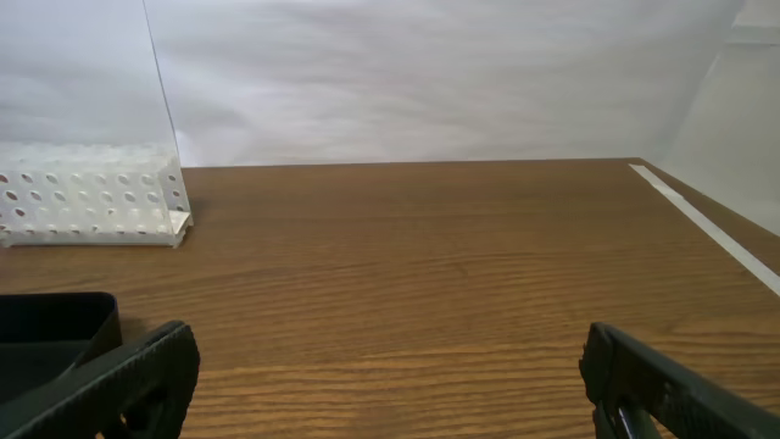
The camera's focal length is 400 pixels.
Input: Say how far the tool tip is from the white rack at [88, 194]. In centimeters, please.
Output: 44
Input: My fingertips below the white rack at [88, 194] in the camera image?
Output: yes
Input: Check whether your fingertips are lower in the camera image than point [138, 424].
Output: no
